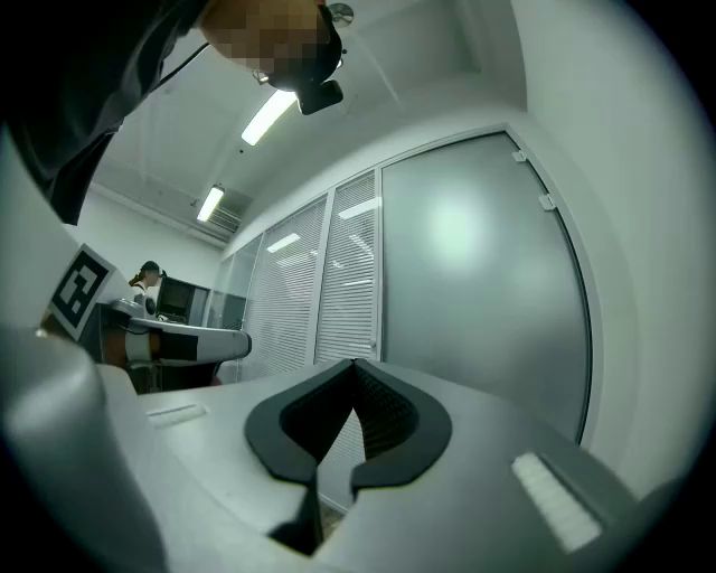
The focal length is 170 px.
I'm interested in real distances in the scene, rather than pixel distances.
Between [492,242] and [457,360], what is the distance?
45.0 cm

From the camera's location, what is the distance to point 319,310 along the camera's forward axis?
3.133 ft

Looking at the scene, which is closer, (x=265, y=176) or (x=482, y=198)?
(x=482, y=198)

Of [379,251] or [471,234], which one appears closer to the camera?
[471,234]

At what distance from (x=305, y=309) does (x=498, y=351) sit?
0.988m

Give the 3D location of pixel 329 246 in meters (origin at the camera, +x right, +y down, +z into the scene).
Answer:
(-0.187, -0.221, 1.048)

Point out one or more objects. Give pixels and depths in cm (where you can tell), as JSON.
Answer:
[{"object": "person", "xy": [149, 275]}, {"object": "door", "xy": [480, 280], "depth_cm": 52.6}]

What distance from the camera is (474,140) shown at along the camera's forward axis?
0.616 metres

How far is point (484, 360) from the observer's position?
454 millimetres

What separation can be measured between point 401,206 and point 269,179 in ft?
8.720

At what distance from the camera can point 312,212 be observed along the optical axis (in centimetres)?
129.7

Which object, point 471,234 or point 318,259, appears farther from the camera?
point 318,259

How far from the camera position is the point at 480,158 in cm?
59.0

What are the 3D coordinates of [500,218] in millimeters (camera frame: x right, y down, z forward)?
(543, -241, 513)

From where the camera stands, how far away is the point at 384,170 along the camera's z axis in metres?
0.927

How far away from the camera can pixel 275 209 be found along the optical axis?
5.783 ft

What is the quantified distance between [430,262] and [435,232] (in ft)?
0.450

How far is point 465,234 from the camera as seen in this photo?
58.9 cm
